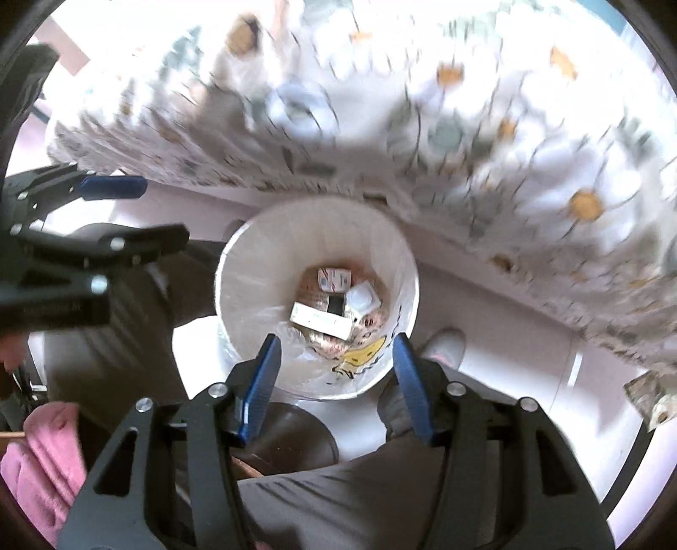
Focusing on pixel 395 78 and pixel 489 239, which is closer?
pixel 395 78

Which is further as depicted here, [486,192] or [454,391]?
[486,192]

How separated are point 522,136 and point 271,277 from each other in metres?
0.41

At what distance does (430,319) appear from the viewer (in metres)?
0.53

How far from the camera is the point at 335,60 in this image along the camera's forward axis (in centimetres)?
10.2

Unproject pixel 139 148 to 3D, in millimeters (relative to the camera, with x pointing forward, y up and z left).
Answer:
(240, 172, 260)

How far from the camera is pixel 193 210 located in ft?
2.21

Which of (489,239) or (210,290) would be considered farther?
(210,290)

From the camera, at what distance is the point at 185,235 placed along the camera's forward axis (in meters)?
0.13

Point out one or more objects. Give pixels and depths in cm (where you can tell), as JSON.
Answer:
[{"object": "small red-and-white carton", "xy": [334, 279], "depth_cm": 51.9}, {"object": "pink cloth", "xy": [38, 457]}, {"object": "white cup lid", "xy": [362, 298], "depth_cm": 51.0}, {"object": "floral cloth", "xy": [508, 127], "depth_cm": 8.5}, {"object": "long white carton", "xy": [322, 322], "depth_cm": 48.3}, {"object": "shoe", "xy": [444, 343], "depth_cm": 48.2}]

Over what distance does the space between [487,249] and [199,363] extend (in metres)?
0.71

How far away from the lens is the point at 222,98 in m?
0.14

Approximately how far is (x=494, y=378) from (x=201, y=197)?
3.002 feet

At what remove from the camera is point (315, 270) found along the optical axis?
0.56m

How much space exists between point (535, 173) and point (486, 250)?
0.13 meters

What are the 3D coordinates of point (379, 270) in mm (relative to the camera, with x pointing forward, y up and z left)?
(449, 13, -77)

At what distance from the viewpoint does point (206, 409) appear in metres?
0.06

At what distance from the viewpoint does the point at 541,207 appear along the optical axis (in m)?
0.10
